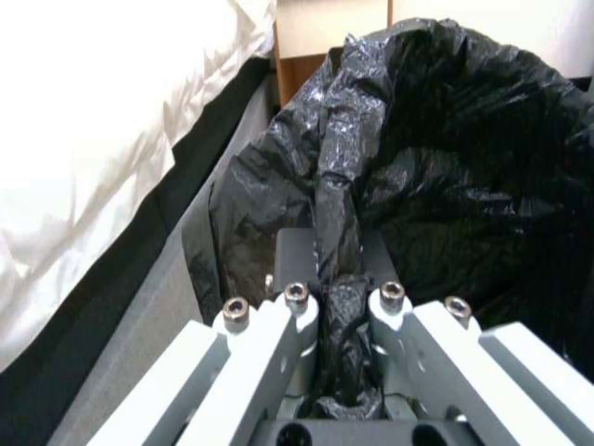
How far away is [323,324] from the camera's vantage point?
0.10 meters

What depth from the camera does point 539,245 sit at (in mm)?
187

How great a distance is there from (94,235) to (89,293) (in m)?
0.07

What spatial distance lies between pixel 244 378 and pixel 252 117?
38.09 inches

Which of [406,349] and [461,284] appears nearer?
[406,349]

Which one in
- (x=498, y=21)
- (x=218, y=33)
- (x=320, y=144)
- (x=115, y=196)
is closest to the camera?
(x=320, y=144)

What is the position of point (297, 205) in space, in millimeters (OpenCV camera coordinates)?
(0, -5, 135)

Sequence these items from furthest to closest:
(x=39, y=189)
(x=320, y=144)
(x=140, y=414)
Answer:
(x=39, y=189) > (x=320, y=144) > (x=140, y=414)

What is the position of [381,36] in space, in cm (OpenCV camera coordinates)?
(3.8, -6.2, 13.6)

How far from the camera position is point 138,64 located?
0.39m

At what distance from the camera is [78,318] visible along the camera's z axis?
37.4 centimetres

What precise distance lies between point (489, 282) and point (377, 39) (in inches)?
5.57

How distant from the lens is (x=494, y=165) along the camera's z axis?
17.5cm

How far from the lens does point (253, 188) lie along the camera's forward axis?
0.14 meters

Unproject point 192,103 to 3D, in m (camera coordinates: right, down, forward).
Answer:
(-0.194, -0.163, 0.553)

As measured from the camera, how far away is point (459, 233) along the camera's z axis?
0.18 m

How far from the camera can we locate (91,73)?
1.058 feet

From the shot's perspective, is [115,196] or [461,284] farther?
[115,196]

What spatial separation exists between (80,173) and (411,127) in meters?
0.33

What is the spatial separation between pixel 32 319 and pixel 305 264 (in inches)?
12.61

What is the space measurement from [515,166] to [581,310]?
3.21 inches

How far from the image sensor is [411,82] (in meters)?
0.14

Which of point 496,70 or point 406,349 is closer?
point 406,349
